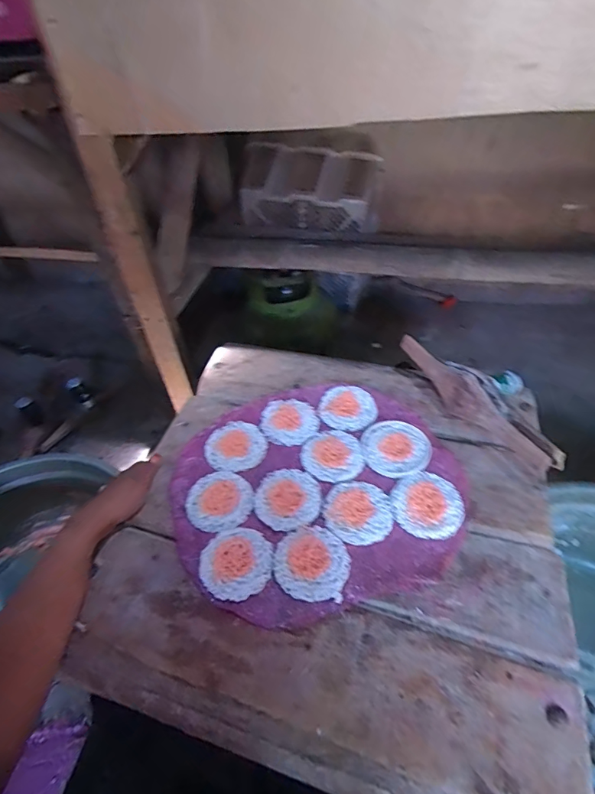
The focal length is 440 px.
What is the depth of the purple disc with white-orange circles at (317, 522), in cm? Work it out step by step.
Edge pixels: (170, 506), (467, 506)
True size: about 37.2 cm
Apparent size = 467 - 170 = 297 px
Depth = focal length * true size / apparent size = 440 * 37.2 / 297 = 55.1 cm
